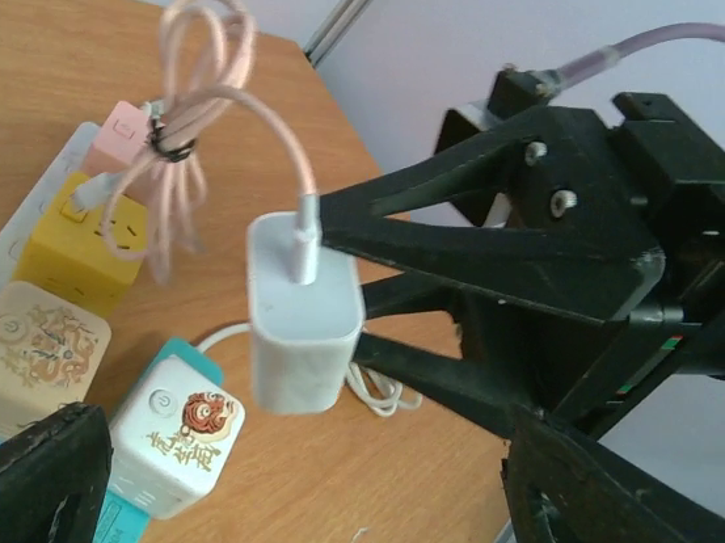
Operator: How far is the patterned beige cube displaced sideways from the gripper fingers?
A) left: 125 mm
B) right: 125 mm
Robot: A) left: 125 mm
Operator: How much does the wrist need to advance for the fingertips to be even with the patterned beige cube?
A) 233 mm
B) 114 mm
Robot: B) 114 mm
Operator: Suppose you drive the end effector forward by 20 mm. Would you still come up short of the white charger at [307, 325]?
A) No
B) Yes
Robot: B) Yes
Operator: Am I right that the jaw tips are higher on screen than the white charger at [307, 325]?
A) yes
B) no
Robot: B) no
